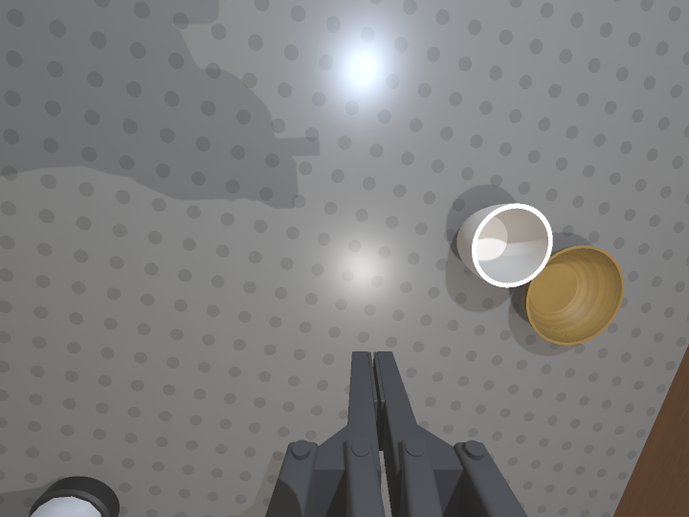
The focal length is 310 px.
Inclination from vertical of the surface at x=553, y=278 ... 90 deg
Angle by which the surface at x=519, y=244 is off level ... 75 deg
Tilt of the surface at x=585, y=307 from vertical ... 44 deg
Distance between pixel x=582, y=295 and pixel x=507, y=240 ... 124 millimetres
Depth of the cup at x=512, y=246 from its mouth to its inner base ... 52 millimetres
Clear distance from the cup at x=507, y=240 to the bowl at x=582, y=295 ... 15 millimetres
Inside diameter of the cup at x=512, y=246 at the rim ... 74 millimetres
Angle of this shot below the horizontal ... 78 deg
